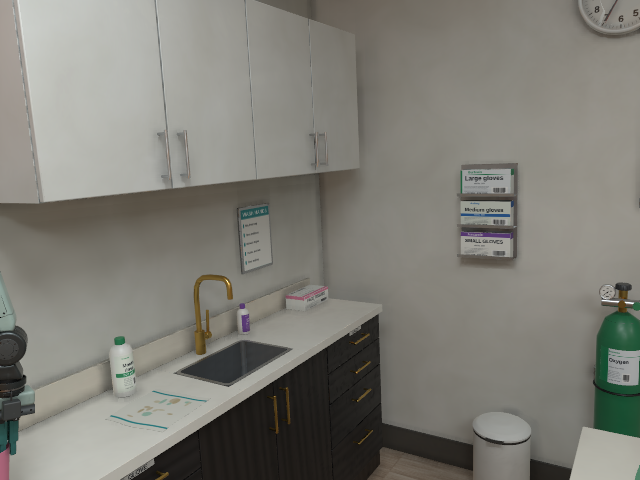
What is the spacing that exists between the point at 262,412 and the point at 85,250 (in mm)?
803

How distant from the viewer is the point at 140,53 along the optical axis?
4.796 ft

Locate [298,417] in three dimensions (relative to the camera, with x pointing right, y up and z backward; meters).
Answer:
(-0.083, -0.683, -2.068)

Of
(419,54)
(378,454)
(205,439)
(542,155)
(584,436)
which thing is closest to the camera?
(584,436)

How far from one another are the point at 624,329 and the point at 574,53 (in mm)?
1111

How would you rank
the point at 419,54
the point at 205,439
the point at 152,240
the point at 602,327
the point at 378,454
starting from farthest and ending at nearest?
the point at 378,454
the point at 419,54
the point at 602,327
the point at 152,240
the point at 205,439

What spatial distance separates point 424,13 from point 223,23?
1.12 meters

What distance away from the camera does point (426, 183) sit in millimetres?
2582

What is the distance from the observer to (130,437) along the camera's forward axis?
147.6cm

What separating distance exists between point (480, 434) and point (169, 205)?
1637 millimetres

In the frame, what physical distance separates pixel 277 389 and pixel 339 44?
1484 millimetres

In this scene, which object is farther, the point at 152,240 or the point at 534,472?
the point at 534,472

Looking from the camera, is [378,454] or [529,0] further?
[378,454]

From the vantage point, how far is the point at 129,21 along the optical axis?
1427mm

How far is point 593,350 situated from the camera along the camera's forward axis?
91.02 inches

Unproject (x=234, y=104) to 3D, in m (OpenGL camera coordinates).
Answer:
(-0.286, 0.453, -1.797)

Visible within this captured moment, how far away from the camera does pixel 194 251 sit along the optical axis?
6.968 feet

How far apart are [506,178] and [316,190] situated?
3.261 ft

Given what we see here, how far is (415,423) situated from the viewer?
9.271 ft

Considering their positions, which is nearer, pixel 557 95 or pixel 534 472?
pixel 557 95

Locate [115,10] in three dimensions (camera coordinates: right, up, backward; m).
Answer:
(-0.528, 0.593, -1.389)

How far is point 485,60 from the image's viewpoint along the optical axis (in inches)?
92.54

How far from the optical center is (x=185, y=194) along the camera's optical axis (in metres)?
2.07
